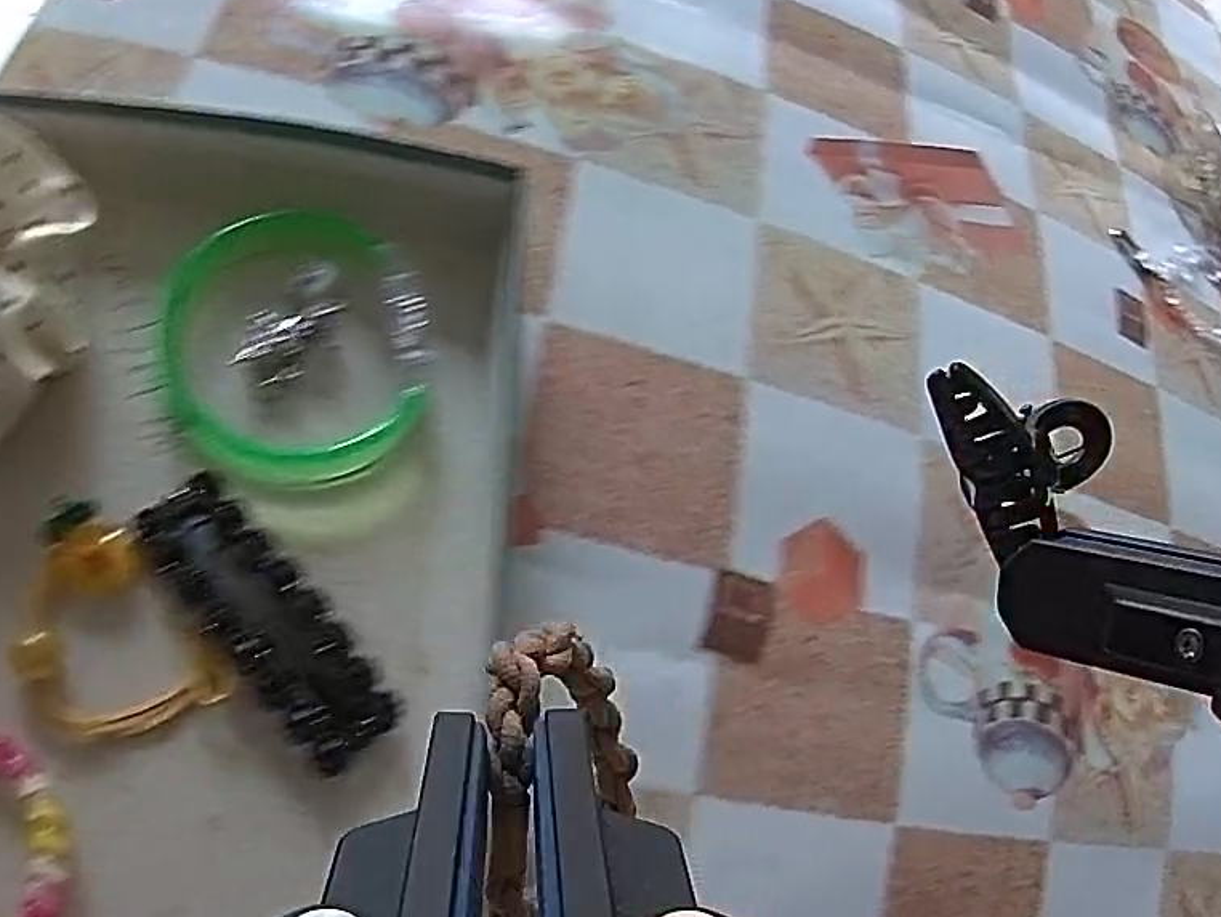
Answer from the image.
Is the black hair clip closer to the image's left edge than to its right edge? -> yes
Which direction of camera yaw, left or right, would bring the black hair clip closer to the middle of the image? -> left
